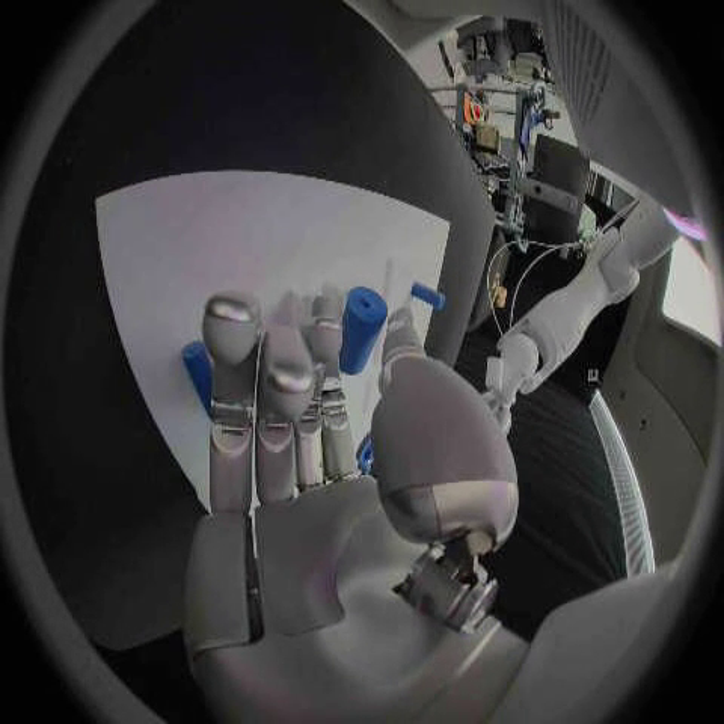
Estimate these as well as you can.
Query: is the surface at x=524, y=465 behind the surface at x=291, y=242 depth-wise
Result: Yes.
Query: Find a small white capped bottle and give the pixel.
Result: Not in view.
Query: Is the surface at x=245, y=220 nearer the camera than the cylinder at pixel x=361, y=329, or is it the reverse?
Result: surface at x=245, y=220
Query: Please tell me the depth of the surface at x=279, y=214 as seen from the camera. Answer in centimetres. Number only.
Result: 11.0
